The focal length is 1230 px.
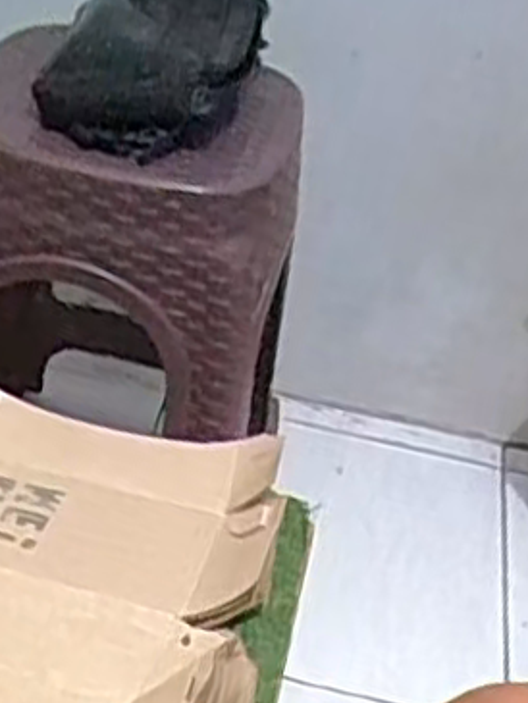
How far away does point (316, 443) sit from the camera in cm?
143.8

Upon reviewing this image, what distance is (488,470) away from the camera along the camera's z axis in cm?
147.9

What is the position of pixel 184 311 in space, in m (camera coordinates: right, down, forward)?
(-0.062, -0.031, 0.955)

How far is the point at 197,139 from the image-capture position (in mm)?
996

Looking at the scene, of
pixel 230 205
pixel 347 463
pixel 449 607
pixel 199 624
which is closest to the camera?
pixel 199 624

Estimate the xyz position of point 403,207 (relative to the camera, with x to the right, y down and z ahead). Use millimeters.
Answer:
(141, -146, 1311)

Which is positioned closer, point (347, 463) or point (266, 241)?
point (266, 241)

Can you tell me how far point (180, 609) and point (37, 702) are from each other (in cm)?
8.0

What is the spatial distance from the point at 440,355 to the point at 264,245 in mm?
533

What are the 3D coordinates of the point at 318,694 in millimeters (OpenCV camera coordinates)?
(51, 313, 1111)

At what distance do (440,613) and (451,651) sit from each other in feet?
0.154

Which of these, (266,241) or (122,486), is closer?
(122,486)

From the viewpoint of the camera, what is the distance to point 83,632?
536 mm

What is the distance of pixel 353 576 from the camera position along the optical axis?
127.0 cm

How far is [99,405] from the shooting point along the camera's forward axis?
1.496 metres

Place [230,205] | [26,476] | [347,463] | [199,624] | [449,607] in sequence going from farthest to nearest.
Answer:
[347,463], [449,607], [230,205], [26,476], [199,624]

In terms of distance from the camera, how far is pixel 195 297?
95.0 centimetres

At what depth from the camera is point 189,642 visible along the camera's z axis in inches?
21.00

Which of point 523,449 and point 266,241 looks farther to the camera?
point 523,449

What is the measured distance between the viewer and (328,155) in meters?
1.290

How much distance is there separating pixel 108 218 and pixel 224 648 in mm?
472

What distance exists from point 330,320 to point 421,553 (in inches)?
11.31

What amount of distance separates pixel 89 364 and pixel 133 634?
92.2cm
